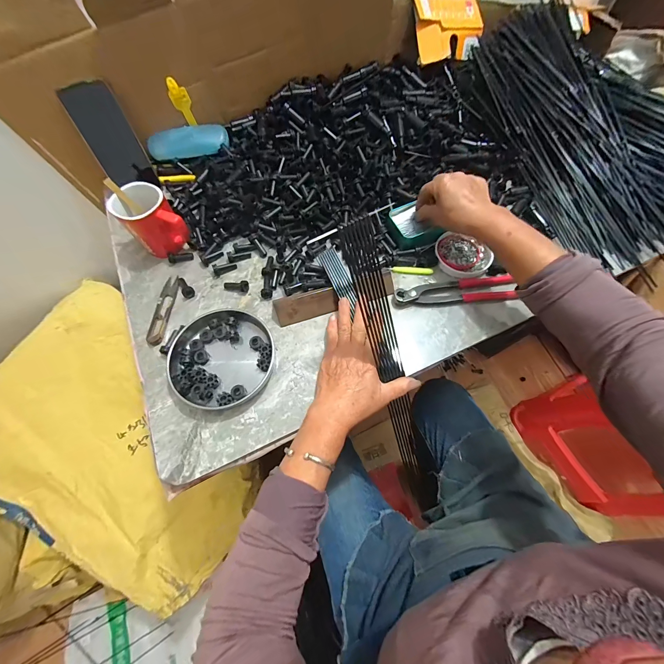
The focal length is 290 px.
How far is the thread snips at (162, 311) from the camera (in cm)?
45.0
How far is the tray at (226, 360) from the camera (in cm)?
40.6
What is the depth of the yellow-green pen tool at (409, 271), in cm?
46.4
